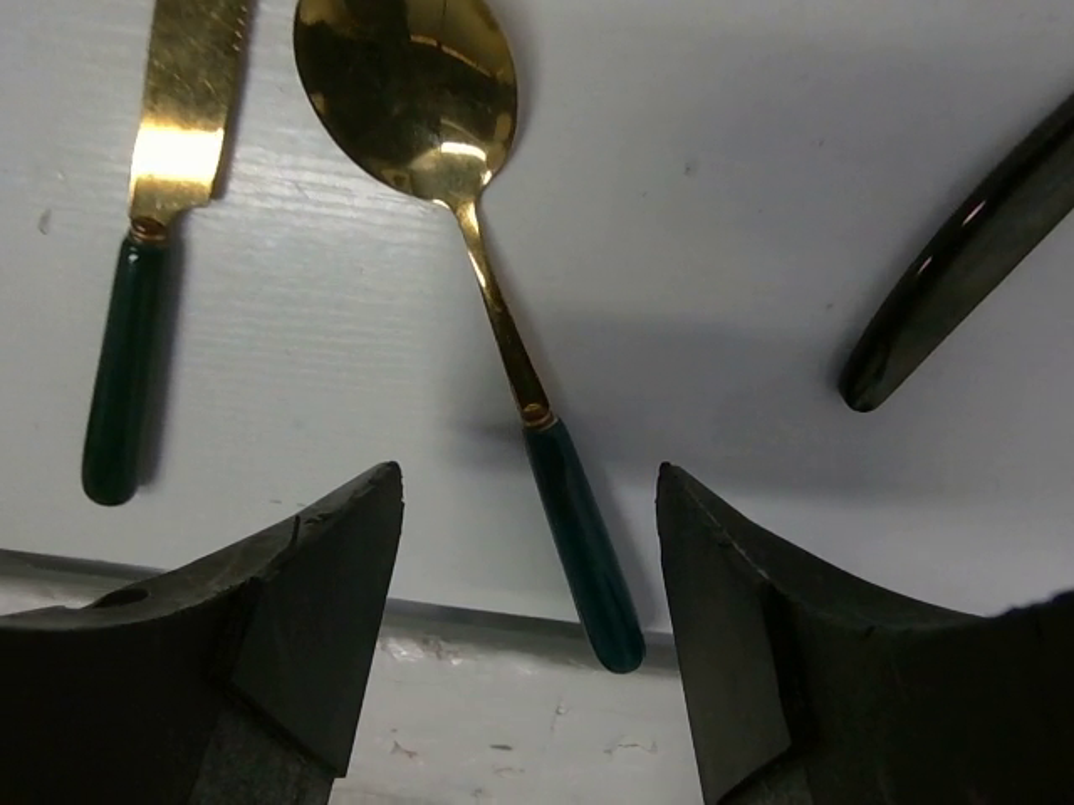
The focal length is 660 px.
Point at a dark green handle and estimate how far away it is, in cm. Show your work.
Pixel: (588, 554)
Edges: (561, 556), (610, 540)
Apparent size = √((610 - 561)² + (556 - 540)²) = 52 px
Physical size ≈ 1.4 cm
Depth = focal length · physical size / apparent size = 660 · 1.4 / 52 = 17.8 cm
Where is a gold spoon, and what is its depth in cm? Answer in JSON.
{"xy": [408, 79], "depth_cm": 12.4}
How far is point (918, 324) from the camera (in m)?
0.14
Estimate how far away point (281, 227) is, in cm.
14.5
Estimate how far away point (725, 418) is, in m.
0.16
